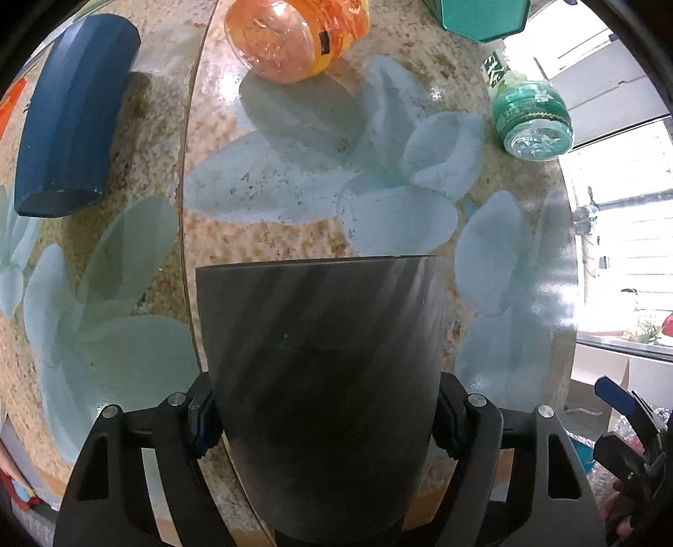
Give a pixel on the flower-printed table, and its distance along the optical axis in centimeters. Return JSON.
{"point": [294, 180], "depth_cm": 12.2}
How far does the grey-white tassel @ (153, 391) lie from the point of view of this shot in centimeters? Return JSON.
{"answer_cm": null}
